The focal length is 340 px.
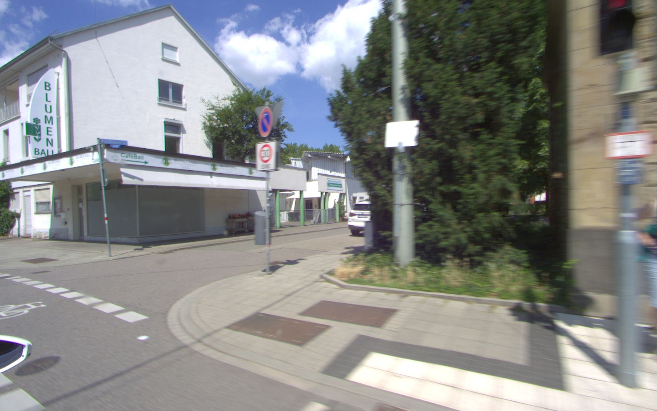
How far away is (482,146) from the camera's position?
5917 mm

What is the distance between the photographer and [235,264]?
9046 mm

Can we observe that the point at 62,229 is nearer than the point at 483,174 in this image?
No

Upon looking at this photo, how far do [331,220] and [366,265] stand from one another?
78.2 feet

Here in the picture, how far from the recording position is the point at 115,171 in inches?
575

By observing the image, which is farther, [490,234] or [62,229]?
[62,229]

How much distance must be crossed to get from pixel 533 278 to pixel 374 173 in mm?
3263

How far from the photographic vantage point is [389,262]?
266 inches

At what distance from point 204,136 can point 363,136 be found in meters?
19.3

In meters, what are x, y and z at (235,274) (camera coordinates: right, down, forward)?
(-2.17, 1.38, 7.77)

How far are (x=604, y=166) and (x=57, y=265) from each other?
42.2 feet

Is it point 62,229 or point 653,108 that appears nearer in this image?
point 653,108

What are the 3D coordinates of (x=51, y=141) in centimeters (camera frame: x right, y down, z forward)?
(-1429, -345, 1732)

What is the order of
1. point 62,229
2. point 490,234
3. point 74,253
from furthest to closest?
1. point 62,229
2. point 74,253
3. point 490,234

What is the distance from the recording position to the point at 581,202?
4109 mm

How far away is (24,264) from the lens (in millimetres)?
10076

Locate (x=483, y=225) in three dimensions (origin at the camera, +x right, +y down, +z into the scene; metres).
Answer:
(2.50, 0.22, 5.45)

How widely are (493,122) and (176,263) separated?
27.7 feet

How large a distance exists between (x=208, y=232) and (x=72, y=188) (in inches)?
288

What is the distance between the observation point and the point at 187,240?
1508cm

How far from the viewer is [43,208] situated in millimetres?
19582

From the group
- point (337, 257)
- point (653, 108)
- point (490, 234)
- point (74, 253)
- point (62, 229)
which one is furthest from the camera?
point (62, 229)

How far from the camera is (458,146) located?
5.79 m
